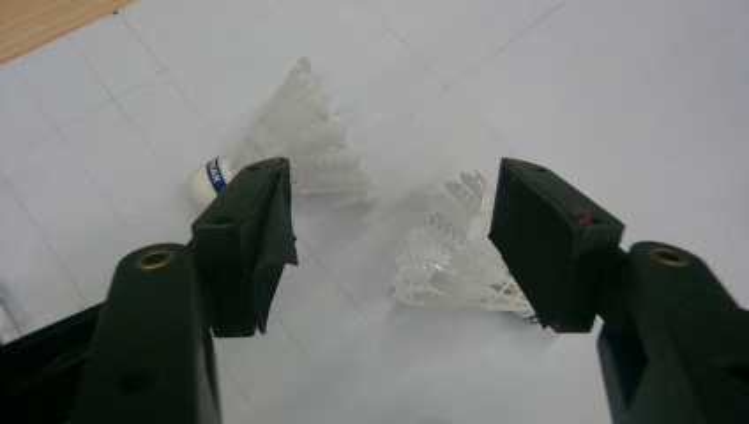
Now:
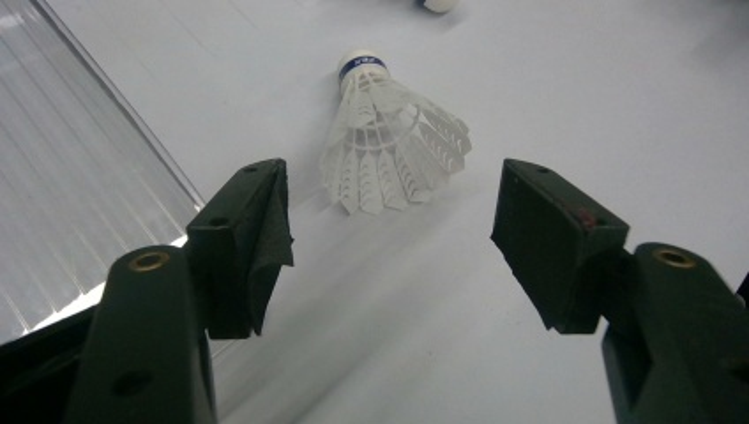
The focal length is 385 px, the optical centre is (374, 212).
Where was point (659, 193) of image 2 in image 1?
out of view
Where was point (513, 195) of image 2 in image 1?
on the gripper
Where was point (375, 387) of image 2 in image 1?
out of view
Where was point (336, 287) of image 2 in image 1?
out of view
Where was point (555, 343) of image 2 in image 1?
out of view
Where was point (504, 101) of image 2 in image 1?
out of view
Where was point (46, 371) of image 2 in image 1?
on the gripper
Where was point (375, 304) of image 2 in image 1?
out of view
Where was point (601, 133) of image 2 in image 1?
out of view
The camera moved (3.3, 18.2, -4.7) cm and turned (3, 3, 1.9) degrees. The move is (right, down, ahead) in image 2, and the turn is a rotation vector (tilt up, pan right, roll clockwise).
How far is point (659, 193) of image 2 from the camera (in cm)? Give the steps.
Same point in image 1: out of view, so can't triangulate
Depth: about 21.1 cm
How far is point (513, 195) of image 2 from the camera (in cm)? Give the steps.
Same point in image 1: it moves with the camera, so can't triangulate
Depth: about 10.3 cm
